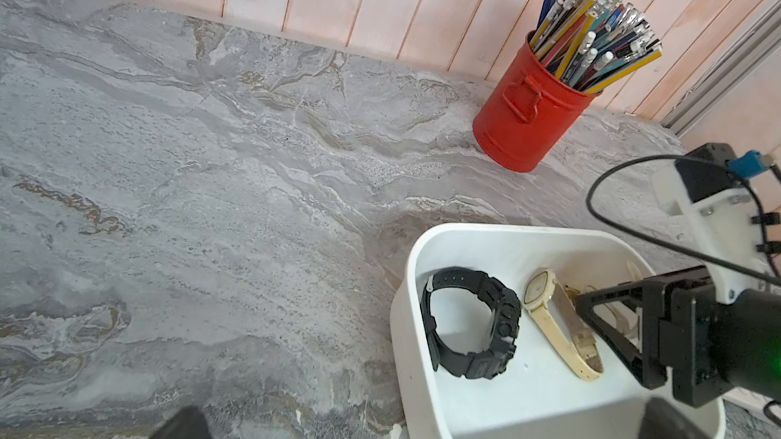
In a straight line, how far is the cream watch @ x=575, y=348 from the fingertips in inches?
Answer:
12.2
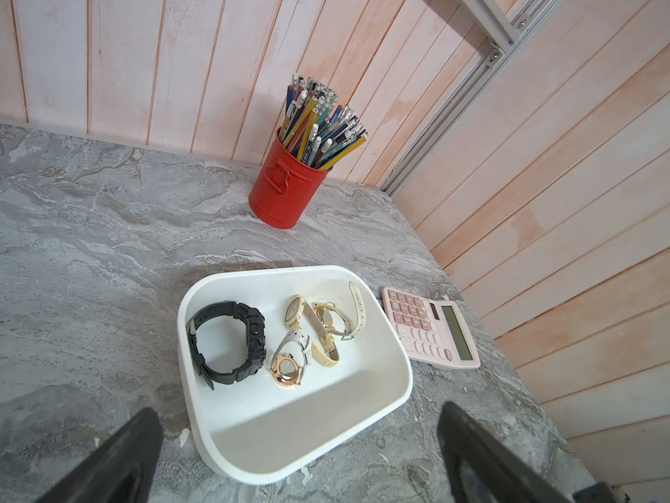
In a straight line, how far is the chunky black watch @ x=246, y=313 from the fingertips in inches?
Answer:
7.9
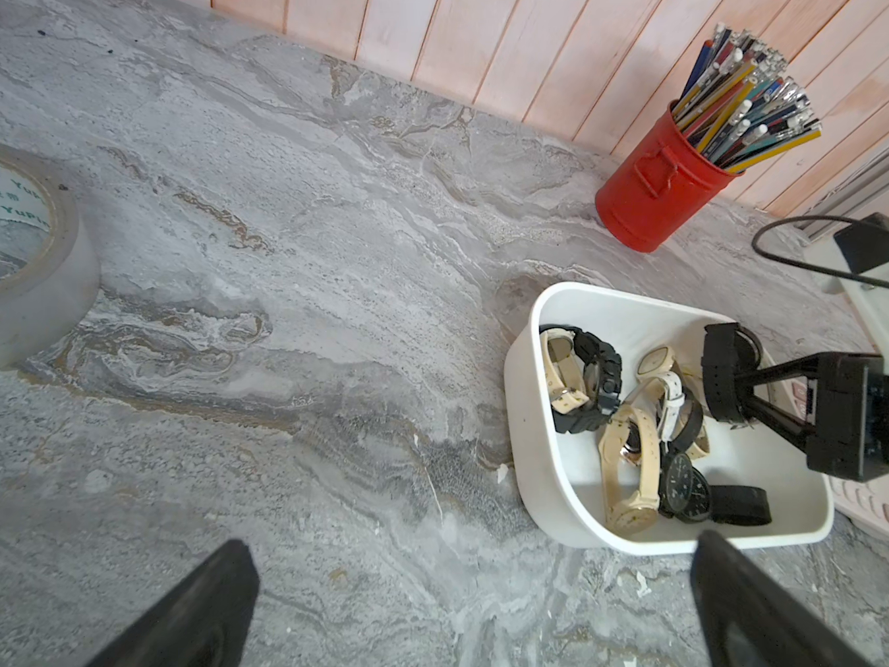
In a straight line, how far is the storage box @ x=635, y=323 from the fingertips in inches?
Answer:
11.4
